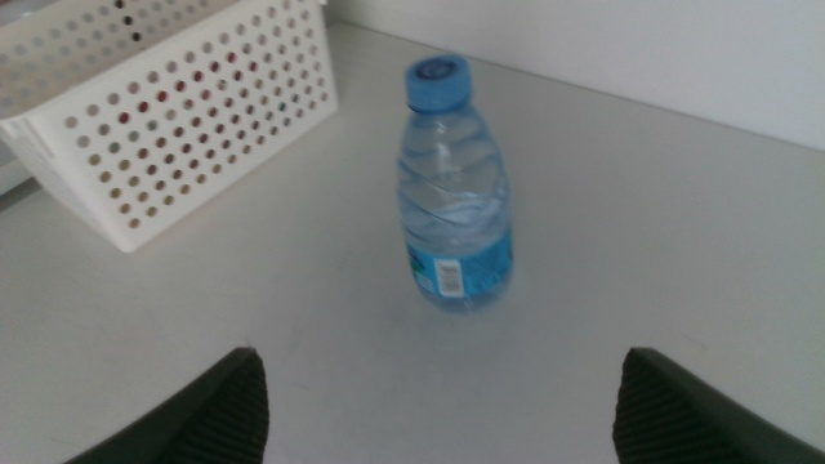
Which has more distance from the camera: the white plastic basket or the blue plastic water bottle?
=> the white plastic basket
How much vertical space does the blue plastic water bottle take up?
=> roughly 16.4 cm
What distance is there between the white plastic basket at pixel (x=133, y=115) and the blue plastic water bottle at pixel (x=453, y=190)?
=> roughly 25.4 cm
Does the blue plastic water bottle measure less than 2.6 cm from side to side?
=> no
